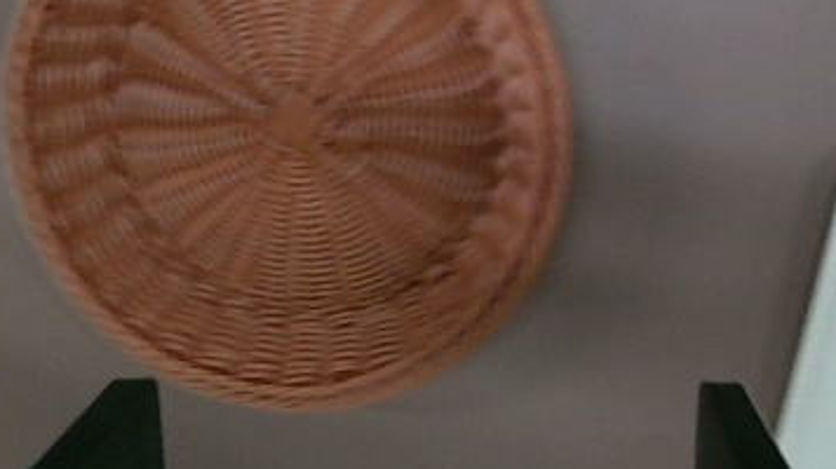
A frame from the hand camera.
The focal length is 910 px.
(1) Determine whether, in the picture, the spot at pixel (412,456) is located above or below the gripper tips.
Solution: below
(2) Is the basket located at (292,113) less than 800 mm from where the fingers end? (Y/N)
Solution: Y
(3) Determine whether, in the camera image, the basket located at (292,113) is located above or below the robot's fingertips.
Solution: above
